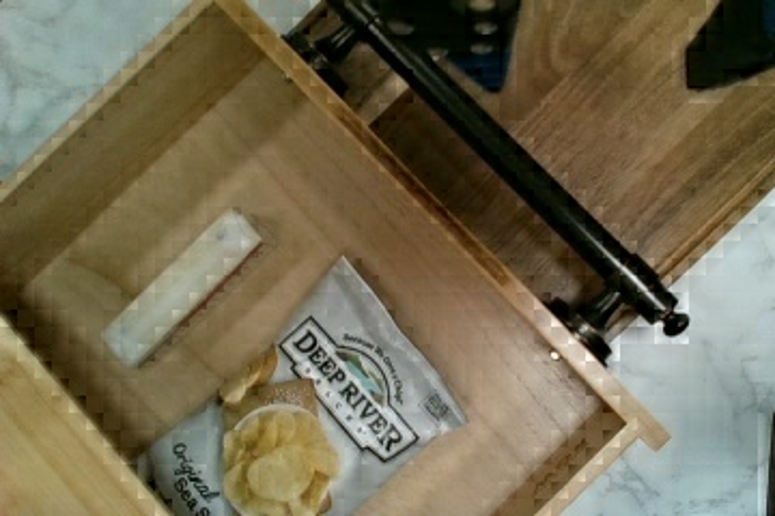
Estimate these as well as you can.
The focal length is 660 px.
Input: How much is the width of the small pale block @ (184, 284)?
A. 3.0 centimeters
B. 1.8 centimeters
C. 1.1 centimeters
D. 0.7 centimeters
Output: A.
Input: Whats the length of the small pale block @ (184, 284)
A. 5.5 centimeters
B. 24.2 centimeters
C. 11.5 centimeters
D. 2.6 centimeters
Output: C.
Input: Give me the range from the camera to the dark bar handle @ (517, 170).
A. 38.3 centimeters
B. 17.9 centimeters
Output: A.
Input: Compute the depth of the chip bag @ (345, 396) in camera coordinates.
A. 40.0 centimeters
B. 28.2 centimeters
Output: A.
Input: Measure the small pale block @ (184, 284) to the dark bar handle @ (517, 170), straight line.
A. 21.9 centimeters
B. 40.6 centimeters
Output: A.
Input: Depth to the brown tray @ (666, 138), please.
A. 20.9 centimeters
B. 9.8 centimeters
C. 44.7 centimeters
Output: C.
